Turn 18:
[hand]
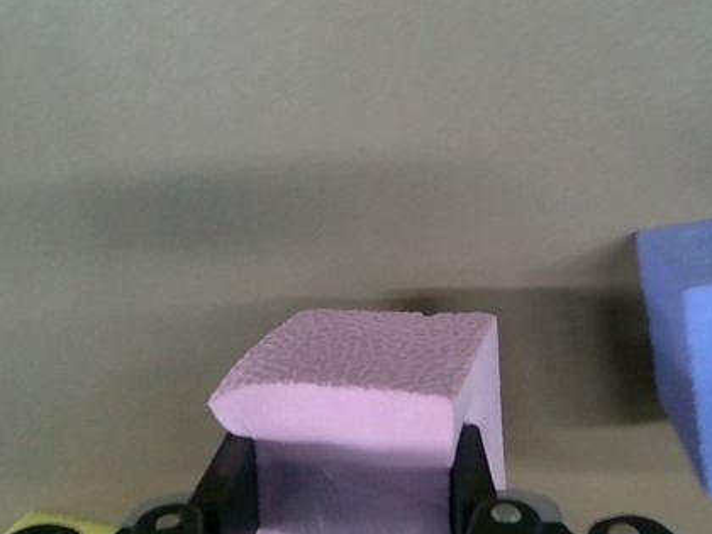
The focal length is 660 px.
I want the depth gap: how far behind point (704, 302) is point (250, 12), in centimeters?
6.2 cm
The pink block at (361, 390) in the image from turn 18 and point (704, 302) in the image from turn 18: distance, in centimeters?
8.7 cm
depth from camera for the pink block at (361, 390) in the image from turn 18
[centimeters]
14.0 cm
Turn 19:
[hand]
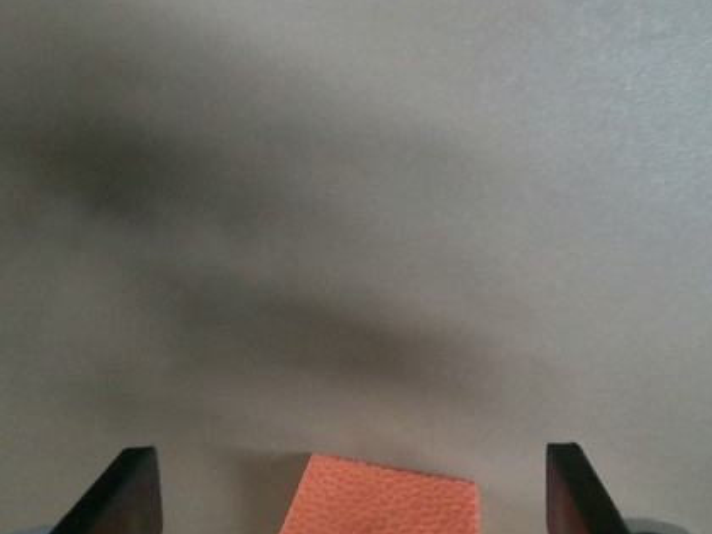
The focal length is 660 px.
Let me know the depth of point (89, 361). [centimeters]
24.3 cm
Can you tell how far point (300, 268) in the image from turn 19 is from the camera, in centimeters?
22.4 cm
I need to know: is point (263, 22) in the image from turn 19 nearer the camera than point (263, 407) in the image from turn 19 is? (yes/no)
Yes
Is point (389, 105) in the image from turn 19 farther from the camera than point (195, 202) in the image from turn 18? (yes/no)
No
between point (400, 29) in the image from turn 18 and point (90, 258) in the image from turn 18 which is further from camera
Point (90, 258) in the image from turn 18
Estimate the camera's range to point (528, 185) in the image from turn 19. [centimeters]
20.6 cm
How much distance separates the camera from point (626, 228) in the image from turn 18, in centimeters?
21.0 cm
